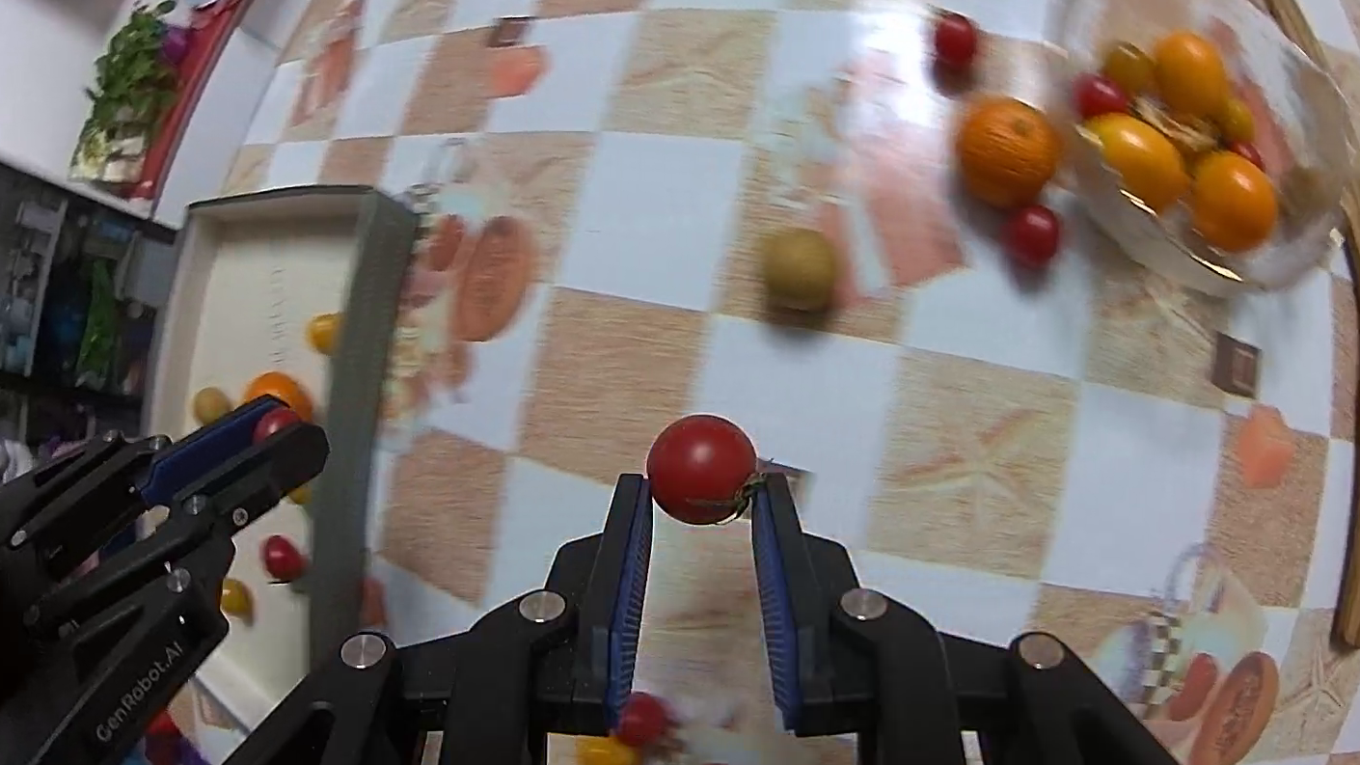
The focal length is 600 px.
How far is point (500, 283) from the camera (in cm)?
23.0
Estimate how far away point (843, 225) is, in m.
0.20
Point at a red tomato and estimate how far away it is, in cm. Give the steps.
Position in the image: (699, 458)
Endpoints: (679, 520), (721, 417)
Size in the image = √((721 − 679)² + (520 − 417)²) = 111 px
Actual size ≈ 2.3 cm
Depth = focal length × actual size ÷ size in the image = 600 × 2.3 ÷ 111 = 12.4 cm
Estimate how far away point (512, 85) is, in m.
0.25
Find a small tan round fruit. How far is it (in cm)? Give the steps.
Position in the image: (801, 266)
Endpoints: (800, 228), (800, 311)
Size in the image = 311 − 228 = 83 px
Actual size ≈ 2.5 cm
Depth = focal length × actual size ÷ size in the image = 600 × 2.5 ÷ 83 = 18.1 cm
